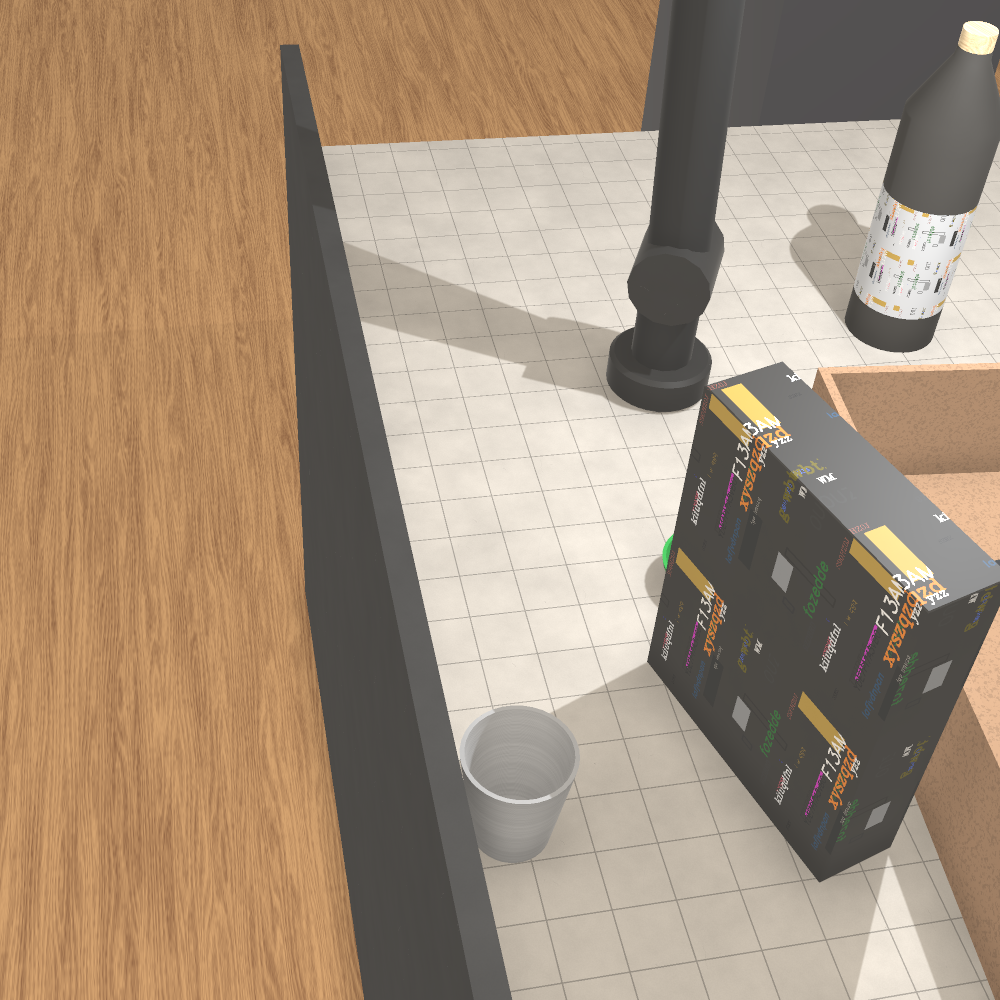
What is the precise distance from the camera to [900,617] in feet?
2.56

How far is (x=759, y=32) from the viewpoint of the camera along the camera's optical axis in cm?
243.8

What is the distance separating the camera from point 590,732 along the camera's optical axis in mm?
1022

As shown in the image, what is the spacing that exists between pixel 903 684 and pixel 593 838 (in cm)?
25.9

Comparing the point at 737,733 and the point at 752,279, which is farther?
the point at 752,279

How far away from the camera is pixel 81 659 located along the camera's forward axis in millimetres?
1989

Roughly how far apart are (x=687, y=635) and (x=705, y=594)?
0.05 m

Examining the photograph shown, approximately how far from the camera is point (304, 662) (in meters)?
2.01

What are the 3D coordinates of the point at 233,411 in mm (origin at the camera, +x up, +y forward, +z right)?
(150, 2396, -451)

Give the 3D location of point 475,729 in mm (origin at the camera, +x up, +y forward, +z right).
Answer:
(-149, 917, -16)

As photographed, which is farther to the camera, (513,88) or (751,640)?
(513,88)

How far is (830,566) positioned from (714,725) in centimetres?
22.3

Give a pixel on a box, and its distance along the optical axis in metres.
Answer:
(815, 615), 0.854 metres

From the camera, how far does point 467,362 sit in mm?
1326

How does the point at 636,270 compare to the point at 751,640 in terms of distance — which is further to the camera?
the point at 636,270

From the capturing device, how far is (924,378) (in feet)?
3.83

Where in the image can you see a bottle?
(928,198)

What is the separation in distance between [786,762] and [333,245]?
23.88 inches

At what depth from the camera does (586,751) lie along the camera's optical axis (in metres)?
1.01
